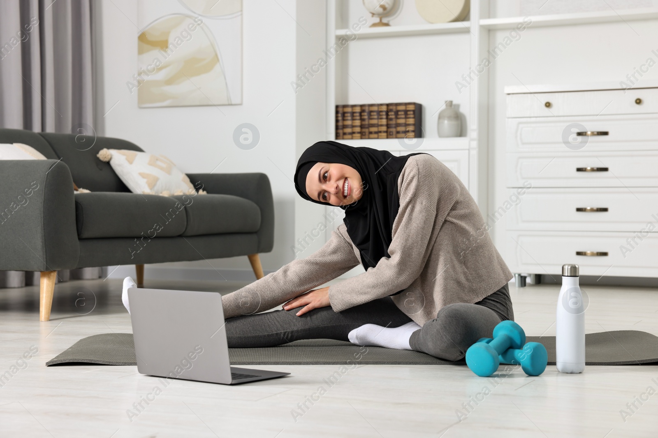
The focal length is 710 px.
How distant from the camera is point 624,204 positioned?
3643 mm

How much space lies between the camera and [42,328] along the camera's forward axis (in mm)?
2359

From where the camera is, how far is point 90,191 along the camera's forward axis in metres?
3.30

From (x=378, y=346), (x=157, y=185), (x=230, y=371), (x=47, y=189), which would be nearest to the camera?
(x=230, y=371)

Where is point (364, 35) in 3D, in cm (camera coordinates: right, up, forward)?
(22, 114, 435)

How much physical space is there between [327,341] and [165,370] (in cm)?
61

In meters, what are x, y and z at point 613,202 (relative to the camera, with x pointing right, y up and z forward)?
(1.48, 0.09, 3.66)

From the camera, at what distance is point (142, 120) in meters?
4.32

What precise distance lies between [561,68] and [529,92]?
1.50 ft

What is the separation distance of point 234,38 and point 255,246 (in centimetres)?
130

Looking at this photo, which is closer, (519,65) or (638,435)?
(638,435)

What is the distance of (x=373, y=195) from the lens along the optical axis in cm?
180

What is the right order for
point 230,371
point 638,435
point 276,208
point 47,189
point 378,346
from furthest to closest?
point 276,208, point 47,189, point 378,346, point 230,371, point 638,435

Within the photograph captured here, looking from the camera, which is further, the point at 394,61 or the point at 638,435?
the point at 394,61

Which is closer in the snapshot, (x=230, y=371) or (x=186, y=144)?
(x=230, y=371)

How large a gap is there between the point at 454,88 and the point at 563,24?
710 millimetres

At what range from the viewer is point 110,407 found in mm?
1304

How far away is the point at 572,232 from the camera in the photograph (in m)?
3.74

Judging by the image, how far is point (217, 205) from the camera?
3305mm

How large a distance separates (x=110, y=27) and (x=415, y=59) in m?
1.91

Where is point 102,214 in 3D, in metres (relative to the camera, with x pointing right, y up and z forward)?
(-0.86, 0.02, 2.68)

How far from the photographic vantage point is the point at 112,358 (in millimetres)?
1752

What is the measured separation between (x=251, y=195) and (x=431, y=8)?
63.4 inches
